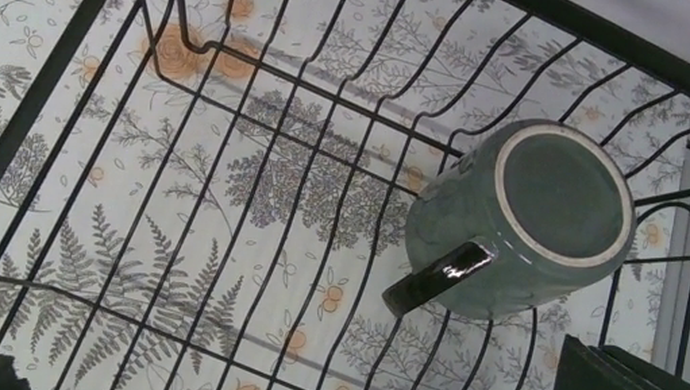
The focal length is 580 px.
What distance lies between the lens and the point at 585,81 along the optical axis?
17.62 inches

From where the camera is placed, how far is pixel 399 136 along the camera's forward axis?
1.304 ft

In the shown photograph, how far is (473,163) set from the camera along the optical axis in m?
0.28

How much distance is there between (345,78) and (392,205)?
3.57 inches

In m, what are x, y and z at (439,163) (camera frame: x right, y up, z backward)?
(0.063, 0.021, -0.402)

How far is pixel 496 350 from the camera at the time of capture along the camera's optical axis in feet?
1.27

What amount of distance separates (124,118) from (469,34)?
251 millimetres

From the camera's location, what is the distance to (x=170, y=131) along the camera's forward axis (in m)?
0.36

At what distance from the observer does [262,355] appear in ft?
1.13

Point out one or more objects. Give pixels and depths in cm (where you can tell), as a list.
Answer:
- dish rack [69,78]
- dark green mug [520,217]: 27.1 cm

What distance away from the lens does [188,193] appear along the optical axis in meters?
0.35

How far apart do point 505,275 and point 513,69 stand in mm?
206

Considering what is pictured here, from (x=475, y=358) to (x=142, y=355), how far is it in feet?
0.68

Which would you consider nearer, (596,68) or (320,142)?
(320,142)

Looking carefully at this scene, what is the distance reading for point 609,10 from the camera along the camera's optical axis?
1.469 ft

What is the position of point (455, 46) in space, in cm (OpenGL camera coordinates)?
(7.9, 10.7, -42.4)

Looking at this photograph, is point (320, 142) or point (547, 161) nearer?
point (547, 161)

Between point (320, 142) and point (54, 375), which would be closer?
point (54, 375)
